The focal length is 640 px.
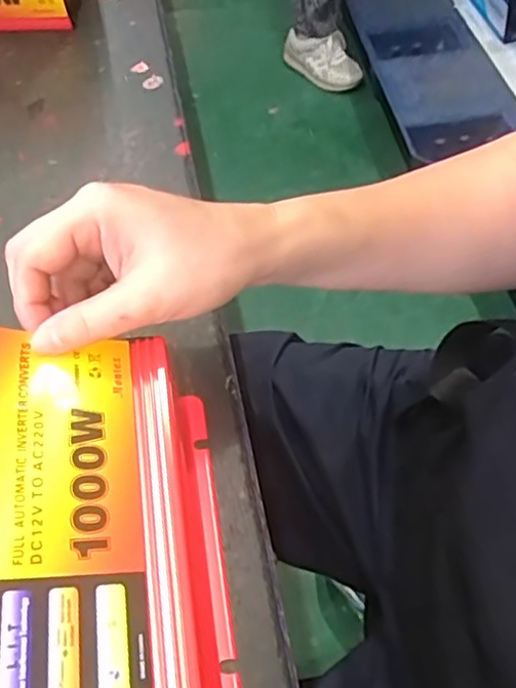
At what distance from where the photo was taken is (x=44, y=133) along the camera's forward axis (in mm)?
467

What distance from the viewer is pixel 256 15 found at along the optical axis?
5.740ft

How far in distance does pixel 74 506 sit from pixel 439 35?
4.974 feet

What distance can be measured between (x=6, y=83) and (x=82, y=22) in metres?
0.094

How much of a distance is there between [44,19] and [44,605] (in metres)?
0.486

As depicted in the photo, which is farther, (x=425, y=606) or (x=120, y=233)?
(x=425, y=606)

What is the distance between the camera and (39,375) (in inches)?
10.77

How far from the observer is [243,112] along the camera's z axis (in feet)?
5.003

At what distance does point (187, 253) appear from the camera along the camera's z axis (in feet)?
0.913

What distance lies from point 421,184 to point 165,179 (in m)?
0.174

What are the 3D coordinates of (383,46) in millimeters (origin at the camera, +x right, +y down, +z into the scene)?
(261, -657, 1462)

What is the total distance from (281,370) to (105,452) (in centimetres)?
31.2

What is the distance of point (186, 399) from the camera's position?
358 millimetres

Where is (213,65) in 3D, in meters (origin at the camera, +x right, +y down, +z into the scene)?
(-0.124, -0.705, 1.603)

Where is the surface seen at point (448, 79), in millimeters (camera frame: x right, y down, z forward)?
(382, -553, 1404)

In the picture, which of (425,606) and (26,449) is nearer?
(26,449)

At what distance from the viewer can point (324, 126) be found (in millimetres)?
1523

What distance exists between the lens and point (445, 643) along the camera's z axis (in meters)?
0.373

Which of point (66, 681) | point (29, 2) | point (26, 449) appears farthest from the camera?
point (29, 2)

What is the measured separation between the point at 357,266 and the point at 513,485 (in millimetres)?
125

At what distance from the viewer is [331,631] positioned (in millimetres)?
982

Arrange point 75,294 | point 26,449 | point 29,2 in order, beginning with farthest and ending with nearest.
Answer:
point 29,2, point 75,294, point 26,449

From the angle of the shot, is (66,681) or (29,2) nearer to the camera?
(66,681)
